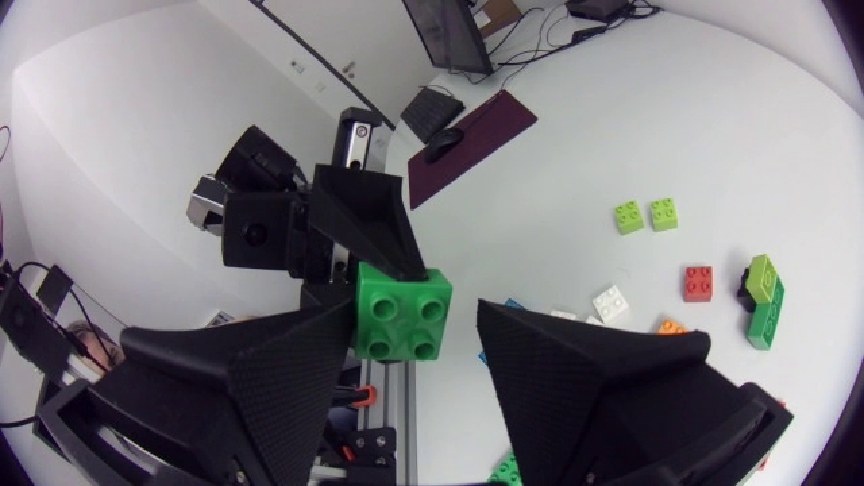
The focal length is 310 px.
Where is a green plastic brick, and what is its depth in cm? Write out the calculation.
Position in the image: (402, 308)
Opposite edges: (358, 310), (445, 318)
Size in pixels = sqrt((445 - 358)^2 + (318 - 310)^2) = 87 px
Real size: about 2.9 cm
Distance from the camera = focal length * real size / size in pixels = 310 * 2.9 / 87 = 10.3 cm
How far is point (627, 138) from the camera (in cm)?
38.4
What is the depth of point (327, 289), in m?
0.161
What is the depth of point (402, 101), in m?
2.639
